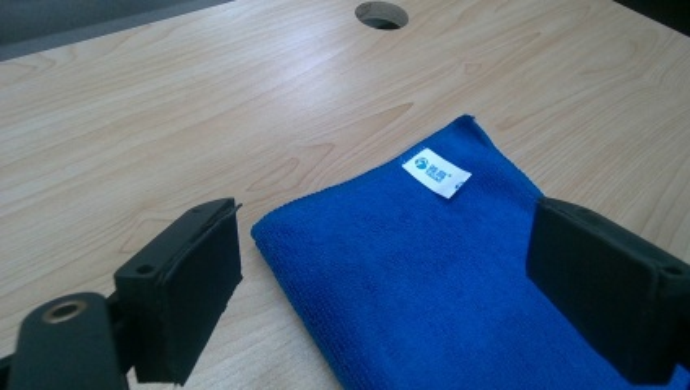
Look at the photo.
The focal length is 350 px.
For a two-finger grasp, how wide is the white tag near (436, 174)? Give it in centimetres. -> Around 1.9 centimetres, I'd say.
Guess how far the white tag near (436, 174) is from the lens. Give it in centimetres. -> That's 20.6 centimetres.
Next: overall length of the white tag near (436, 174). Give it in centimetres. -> I'd put the white tag near (436, 174) at 3.2 centimetres.
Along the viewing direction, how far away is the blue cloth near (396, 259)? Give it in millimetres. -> The camera is 179 millimetres from the blue cloth near (396, 259).
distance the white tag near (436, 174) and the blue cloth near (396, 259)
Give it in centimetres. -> Estimated: 5.9 centimetres.
